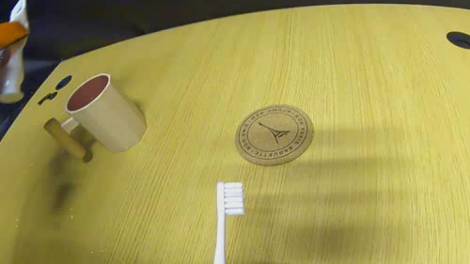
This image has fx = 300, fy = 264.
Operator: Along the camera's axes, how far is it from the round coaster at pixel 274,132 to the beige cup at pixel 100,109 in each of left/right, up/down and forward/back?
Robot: left 22.0 cm, up 4.0 cm and forward 1.6 cm
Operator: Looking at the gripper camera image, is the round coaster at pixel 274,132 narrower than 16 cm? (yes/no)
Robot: yes
